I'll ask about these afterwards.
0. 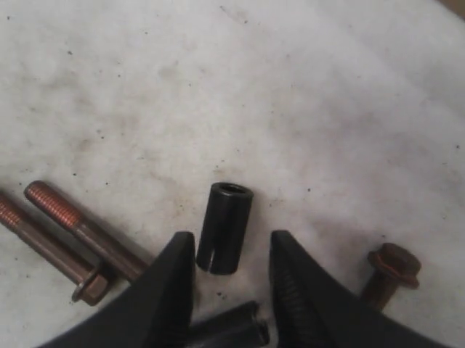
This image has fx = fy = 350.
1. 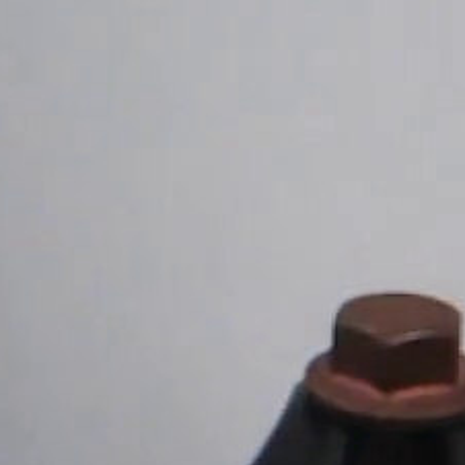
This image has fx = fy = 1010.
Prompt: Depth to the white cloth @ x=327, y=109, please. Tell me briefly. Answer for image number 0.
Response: Maybe 146 millimetres.

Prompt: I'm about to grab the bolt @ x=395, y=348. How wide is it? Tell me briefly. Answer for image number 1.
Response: The bolt @ x=395, y=348: about 14 millimetres.

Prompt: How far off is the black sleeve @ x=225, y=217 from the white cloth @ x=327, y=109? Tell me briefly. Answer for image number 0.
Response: roughly 61 millimetres

